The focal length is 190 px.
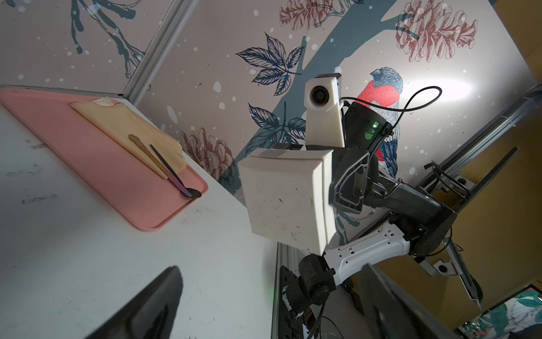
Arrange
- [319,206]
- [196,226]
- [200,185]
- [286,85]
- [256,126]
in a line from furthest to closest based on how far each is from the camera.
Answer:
[256,126] > [286,85] > [200,185] > [196,226] > [319,206]

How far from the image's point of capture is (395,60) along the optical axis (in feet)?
2.00

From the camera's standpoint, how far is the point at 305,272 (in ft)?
1.53

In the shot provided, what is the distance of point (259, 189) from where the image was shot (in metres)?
0.15

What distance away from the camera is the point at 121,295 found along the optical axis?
274 mm

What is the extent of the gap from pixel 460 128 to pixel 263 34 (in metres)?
0.74

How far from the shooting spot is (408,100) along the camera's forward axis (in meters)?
0.64

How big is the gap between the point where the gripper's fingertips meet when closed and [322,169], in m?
0.07

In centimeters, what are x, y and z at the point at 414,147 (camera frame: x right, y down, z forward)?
(52.0, -6.2, 68.3)

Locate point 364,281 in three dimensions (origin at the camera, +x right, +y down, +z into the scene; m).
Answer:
(0.046, 0.052, 0.091)

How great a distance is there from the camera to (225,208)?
60.9 cm

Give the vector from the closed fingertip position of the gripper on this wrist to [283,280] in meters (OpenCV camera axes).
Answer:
(0.038, 0.253, 0.442)

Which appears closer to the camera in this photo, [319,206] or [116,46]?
[319,206]

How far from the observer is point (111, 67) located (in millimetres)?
583

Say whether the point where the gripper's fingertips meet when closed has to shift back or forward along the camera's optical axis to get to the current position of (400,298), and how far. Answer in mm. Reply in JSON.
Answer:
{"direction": "back", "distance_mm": 24}

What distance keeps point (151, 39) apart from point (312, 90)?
0.68 m

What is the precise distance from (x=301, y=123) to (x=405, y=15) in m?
0.43

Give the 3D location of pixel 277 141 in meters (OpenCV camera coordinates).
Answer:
(0.027, -0.086, 0.712)

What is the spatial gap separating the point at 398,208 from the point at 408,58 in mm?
498

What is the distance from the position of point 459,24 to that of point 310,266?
31.14 inches

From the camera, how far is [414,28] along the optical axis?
22.87 inches

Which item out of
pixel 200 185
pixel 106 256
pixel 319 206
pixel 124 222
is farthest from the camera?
pixel 200 185

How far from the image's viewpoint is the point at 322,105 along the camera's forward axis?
218mm

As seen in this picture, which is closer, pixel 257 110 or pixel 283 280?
pixel 283 280

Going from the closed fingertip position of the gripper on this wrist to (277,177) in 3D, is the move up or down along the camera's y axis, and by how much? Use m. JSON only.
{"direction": "up", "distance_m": 0.042}

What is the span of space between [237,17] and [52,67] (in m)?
0.51

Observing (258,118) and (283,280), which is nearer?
(283,280)
